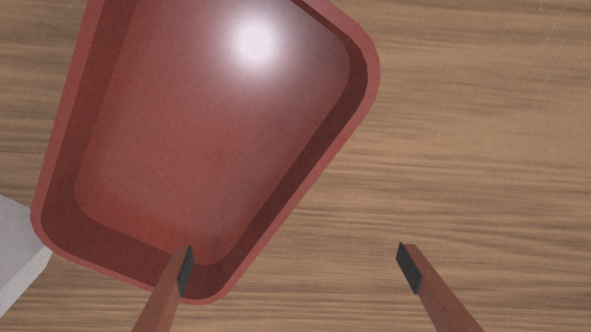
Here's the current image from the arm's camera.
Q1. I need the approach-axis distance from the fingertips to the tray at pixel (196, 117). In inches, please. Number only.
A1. 1.9

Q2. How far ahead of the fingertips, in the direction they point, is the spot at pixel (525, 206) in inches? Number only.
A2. 2.1

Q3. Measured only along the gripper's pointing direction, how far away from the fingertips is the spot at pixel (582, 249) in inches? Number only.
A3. 2.1

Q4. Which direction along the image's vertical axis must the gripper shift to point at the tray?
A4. up

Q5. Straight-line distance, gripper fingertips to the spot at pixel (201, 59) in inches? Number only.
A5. 3.9

